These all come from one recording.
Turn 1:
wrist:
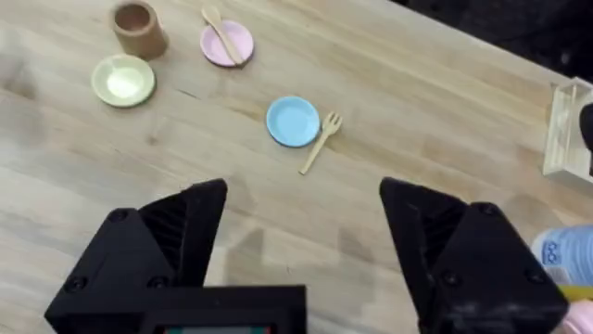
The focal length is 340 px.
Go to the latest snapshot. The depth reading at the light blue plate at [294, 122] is 501 mm.
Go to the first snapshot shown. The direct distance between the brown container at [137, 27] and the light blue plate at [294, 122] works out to 256 mm.
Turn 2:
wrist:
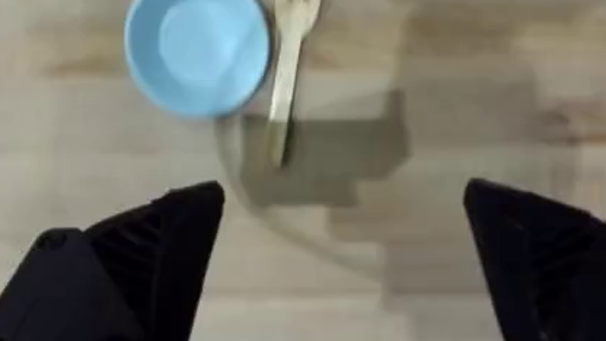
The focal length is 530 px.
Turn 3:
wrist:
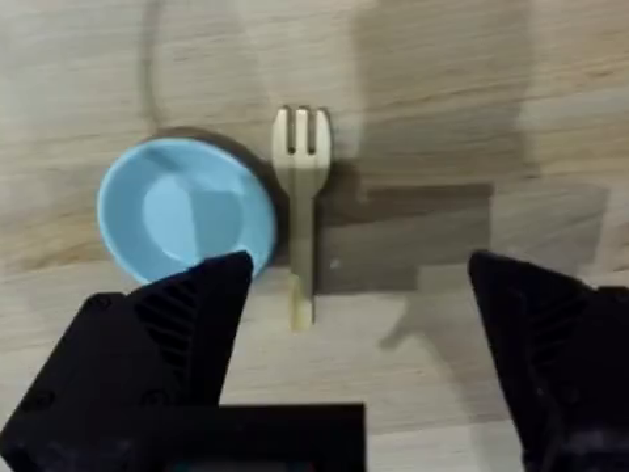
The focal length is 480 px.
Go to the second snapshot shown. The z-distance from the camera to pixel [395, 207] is 313 mm.
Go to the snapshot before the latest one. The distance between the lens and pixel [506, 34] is 287 mm.
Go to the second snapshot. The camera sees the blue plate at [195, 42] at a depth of 297 mm.
